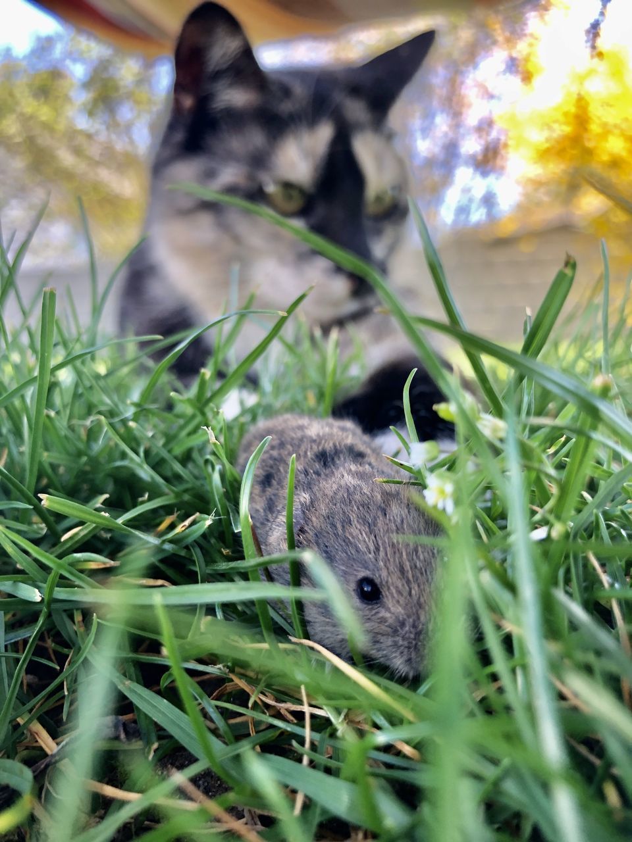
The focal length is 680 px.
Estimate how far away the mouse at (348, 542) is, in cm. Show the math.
Edges: (271, 417), (418, 678)
Actual size ≈ 4.8 cm
Size in pixels = √((418 - 271)² + (678 - 417)²) = 300 px
Distance = focal length × actual size / size in pixels = 680 × 4.8 / 300 = 10.9 cm
